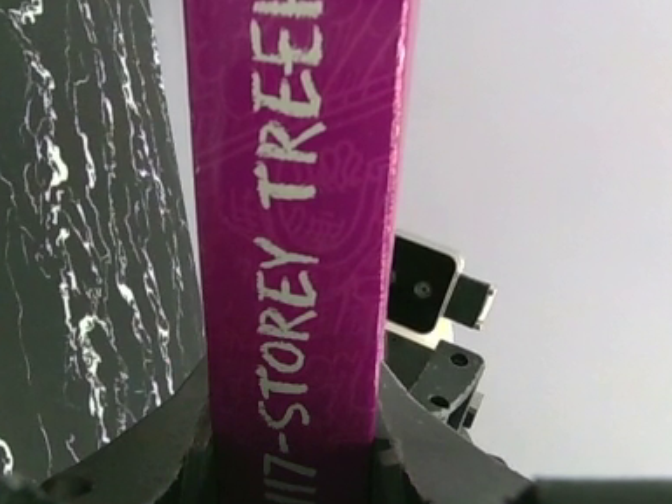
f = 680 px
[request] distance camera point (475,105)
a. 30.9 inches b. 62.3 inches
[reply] a. 30.9 inches
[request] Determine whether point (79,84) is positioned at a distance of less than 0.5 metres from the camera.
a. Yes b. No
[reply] b. No
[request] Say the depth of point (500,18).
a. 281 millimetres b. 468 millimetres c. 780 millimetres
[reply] c. 780 millimetres
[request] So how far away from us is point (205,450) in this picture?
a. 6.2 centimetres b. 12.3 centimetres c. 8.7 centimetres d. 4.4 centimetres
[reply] c. 8.7 centimetres
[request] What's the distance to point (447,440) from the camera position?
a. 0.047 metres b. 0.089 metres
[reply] b. 0.089 metres
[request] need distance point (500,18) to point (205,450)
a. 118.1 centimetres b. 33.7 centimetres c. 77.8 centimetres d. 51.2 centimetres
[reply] c. 77.8 centimetres
